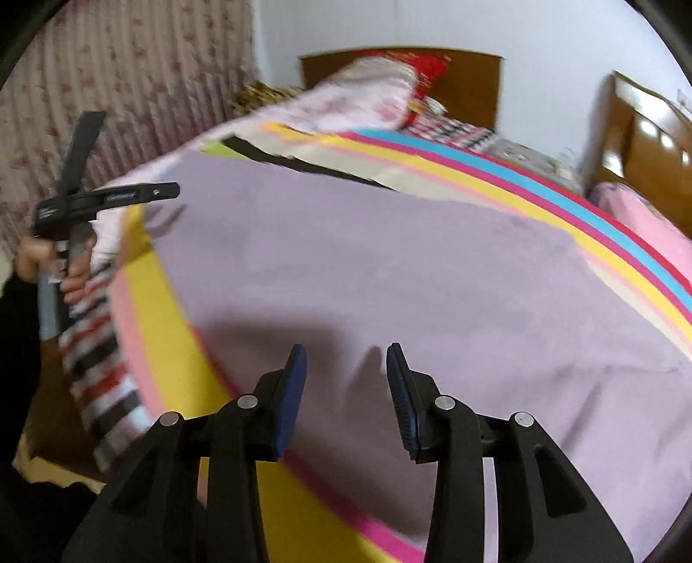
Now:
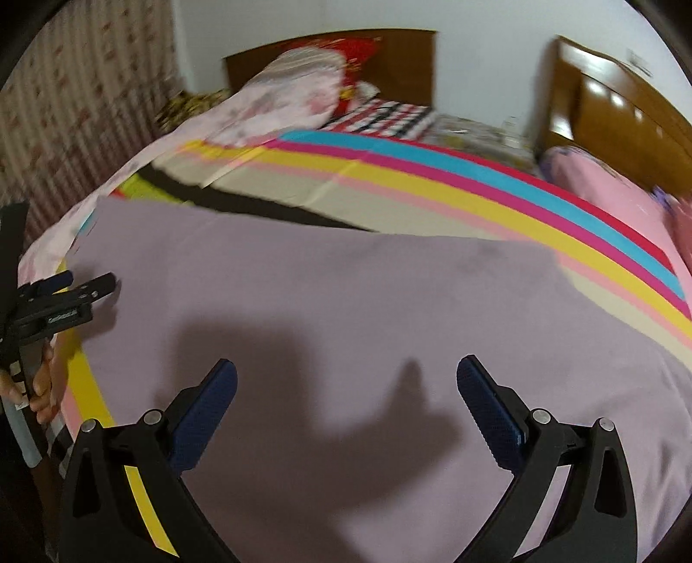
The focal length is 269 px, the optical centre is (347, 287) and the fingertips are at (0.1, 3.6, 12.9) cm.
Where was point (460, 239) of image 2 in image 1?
[498, 212]
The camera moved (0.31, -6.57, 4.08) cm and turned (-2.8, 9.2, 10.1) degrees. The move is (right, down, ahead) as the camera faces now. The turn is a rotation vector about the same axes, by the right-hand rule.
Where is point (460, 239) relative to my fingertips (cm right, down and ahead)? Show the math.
In image 1: (498, 212)
Lens distortion: too large to triangulate
Estimated depth ≈ 20.0 cm
Right of the camera ≈ 9.0 cm
Down from the camera ≈ -3.8 cm
Offset = (right, down, depth) - fingertips = (9.0, -3.8, 20.0) - (0.1, 3.6, 12.9) = (8.9, -7.4, 7.1) cm
Would the fingertips close on that exact spot? no
